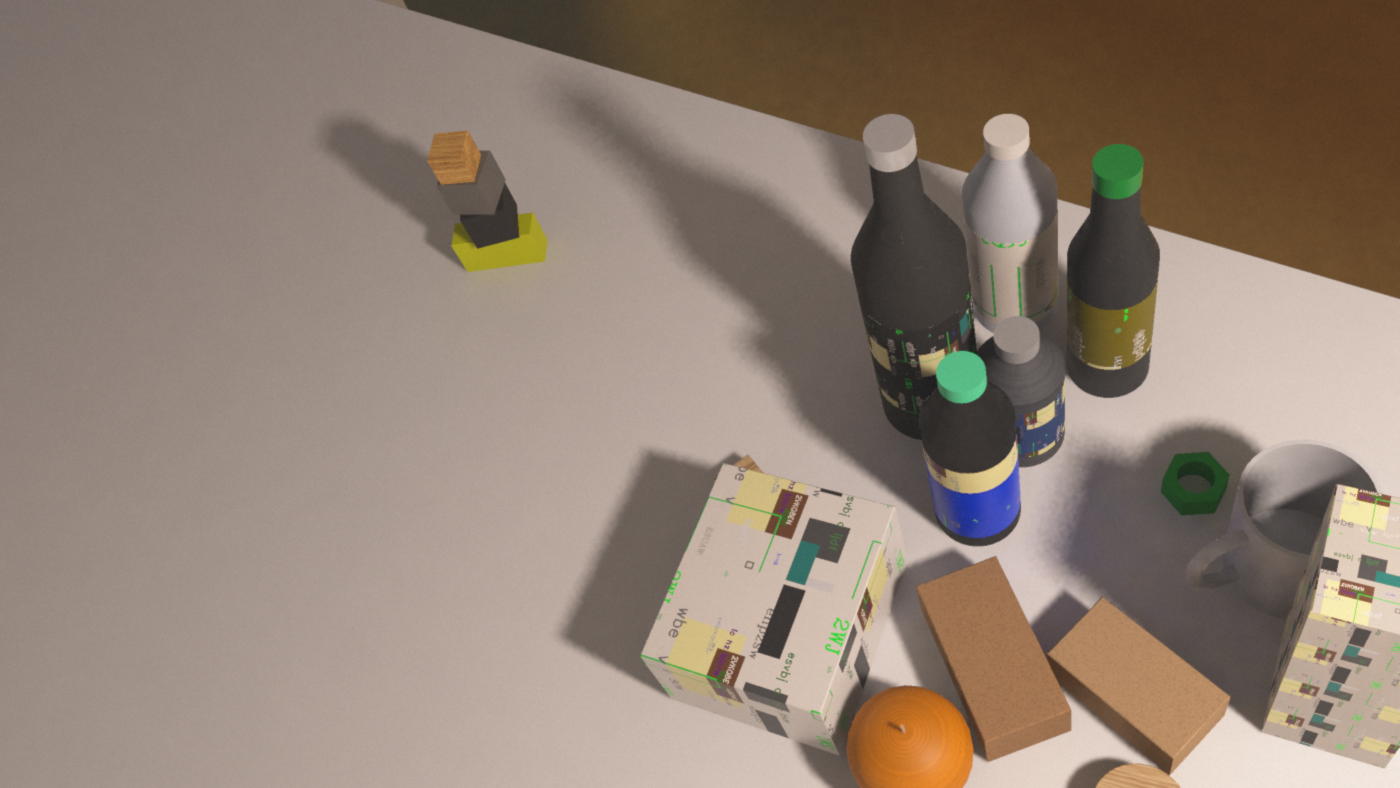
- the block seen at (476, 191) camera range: 109 centimeters
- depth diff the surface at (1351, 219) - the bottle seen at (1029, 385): 108 centimeters
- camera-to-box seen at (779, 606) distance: 86 centimeters
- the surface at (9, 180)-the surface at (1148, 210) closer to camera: The surface at (9, 180)
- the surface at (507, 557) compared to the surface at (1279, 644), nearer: The surface at (1279, 644)
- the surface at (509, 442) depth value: 109 centimeters
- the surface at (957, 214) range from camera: 110 centimeters
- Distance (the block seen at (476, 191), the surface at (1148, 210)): 133 centimeters
